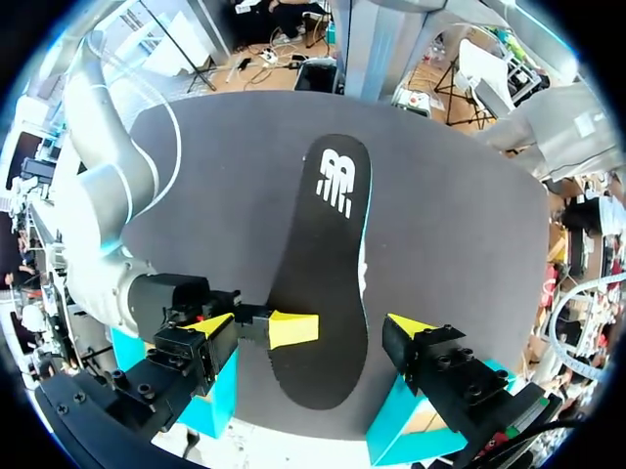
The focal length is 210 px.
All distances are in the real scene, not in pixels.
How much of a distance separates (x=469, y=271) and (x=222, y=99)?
0.820 m

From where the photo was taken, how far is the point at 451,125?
111.6cm

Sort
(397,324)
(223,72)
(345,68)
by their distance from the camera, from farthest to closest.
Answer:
(223,72)
(345,68)
(397,324)

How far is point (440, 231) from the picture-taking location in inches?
16.26

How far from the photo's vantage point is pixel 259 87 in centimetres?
125.2

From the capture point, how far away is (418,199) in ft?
1.376

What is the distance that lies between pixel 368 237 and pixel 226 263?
0.321 metres

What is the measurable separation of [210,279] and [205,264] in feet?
0.129

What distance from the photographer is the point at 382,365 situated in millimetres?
411

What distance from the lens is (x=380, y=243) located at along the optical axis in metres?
0.423

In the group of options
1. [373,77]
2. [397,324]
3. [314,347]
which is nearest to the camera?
[397,324]

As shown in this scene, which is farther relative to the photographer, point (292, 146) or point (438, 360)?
point (292, 146)

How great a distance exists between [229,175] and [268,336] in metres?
0.432

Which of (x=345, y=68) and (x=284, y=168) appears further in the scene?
(x=345, y=68)

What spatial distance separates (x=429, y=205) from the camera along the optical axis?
417 mm

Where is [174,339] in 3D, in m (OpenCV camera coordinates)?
(-0.053, 0.039, 0.061)

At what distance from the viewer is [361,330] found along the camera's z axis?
128mm

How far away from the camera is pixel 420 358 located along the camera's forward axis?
0.197 feet

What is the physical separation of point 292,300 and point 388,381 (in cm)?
47.1

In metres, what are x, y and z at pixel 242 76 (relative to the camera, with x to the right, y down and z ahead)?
(-0.583, -1.372, 1.271)

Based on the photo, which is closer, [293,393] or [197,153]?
[293,393]

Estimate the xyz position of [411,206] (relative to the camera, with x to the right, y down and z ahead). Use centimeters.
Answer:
(22.3, -7.3, 42.0)

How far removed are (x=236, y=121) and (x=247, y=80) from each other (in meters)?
1.315
